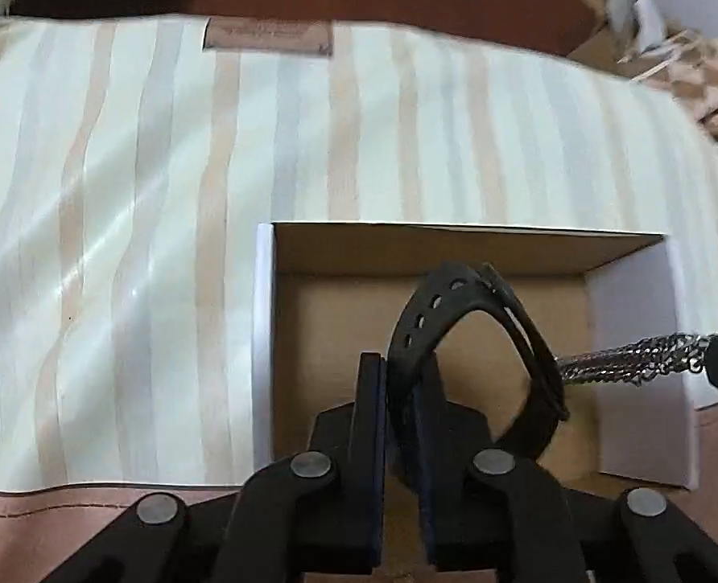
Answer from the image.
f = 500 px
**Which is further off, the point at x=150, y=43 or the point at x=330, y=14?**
The point at x=330, y=14 is more distant.

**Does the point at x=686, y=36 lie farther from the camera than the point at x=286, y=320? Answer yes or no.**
Yes

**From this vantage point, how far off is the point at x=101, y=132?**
9in or so.

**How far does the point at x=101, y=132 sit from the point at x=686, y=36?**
~35in

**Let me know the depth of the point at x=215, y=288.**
Maybe 9in.

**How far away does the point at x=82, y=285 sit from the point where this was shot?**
About 8in from the camera.

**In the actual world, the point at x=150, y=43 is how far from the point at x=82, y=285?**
6in or so.

